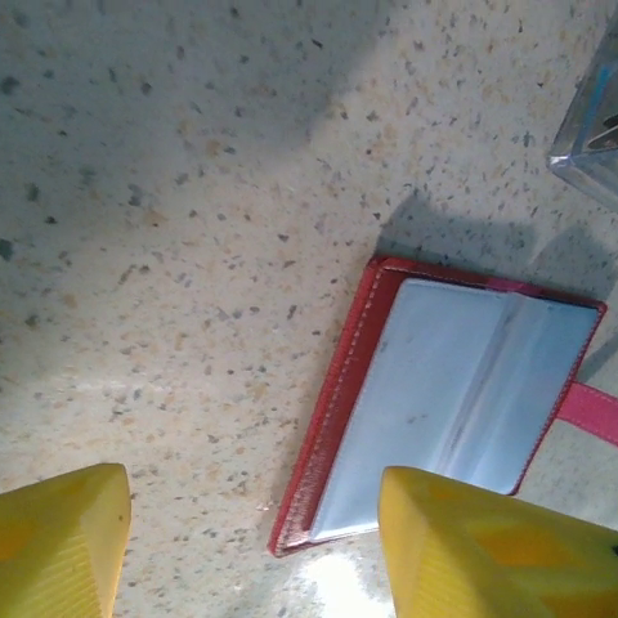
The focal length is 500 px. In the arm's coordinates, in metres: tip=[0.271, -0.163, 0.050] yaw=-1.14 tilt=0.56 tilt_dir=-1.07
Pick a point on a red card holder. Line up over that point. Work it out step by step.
Red card holder: at (610, 419)
Where the gripper would land: (165, 386)
Error right in the image ≈ 0.210 m
Error up in the image ≈ -0.078 m
Image right, in the arm's axes = (cos(yaw), sin(yaw)) = (cos(-1.14), sin(-1.14)) = (0.418, -0.909)
Image up, in the arm's axes = (-sin(yaw), cos(yaw)) = (0.909, 0.418)
Move = error right × image right + error up × image up = 0.210 × (0.418, -0.909) + (-0.078) × (0.909, 0.418) = (0.017, -0.223) m
Target = tip + move = (0.271, -0.163) + (0.017, -0.223) = (0.288, -0.386) m
Distance to move = √(0.017² + (-0.223)²) = 0.224 m
Already lined up (within 0.02 m)? 0.224 ≥ 0.02, so no
